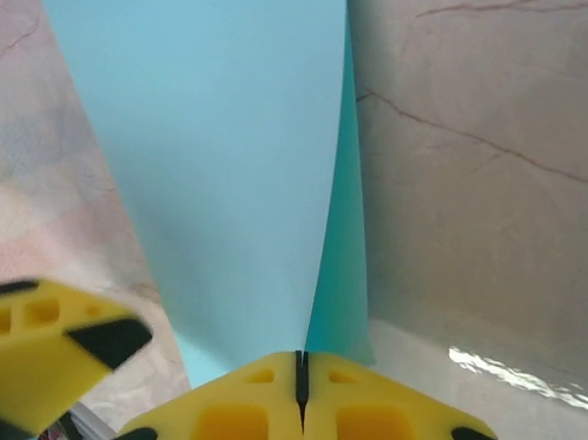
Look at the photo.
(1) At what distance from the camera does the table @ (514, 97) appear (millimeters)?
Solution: 63 mm.
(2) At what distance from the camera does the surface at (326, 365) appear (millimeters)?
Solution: 83 mm.
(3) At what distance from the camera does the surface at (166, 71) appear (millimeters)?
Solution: 106 mm.
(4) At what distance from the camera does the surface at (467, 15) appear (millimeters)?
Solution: 62 mm.
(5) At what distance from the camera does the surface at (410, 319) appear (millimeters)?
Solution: 96 mm.
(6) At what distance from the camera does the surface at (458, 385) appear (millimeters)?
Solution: 97 mm.
